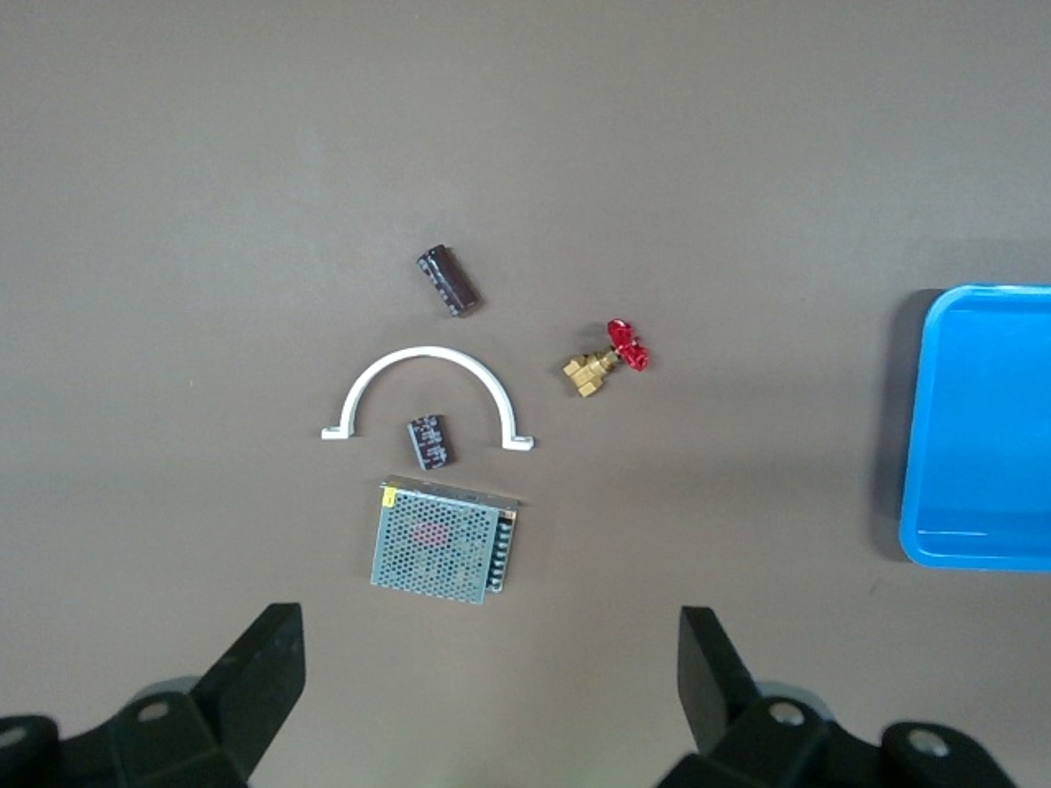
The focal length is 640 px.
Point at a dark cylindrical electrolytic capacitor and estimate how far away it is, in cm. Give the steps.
Location: (439, 263)
Endpoints: (429, 250), (468, 309)
Apparent size = sqrt((468 - 429)**2 + (309 - 250)**2) = 71 px
Actual size ~ 6.3 cm
Distance = focal length * actual size / apparent size = 640 * 6.3 / 71 = 56.8 cm
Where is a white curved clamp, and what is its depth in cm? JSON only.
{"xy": [513, 442], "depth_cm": 59.6}
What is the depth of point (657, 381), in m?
0.606
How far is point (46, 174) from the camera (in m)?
0.593
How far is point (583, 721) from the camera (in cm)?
66.1
